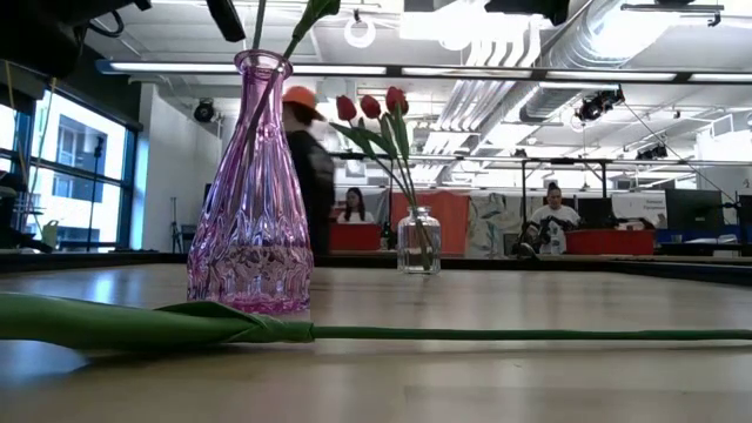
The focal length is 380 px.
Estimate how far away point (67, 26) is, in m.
0.310
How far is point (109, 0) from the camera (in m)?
0.312
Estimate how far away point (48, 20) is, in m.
0.289
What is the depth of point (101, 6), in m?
0.314
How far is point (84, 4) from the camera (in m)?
0.305
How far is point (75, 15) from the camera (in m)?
0.312
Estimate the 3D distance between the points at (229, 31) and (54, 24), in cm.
13.6
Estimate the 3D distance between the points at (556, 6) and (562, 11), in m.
0.012
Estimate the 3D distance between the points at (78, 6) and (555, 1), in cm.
52.1
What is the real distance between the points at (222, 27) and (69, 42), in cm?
12.4
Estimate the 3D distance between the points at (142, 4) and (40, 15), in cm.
7.2
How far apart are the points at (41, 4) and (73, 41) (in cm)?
3.0
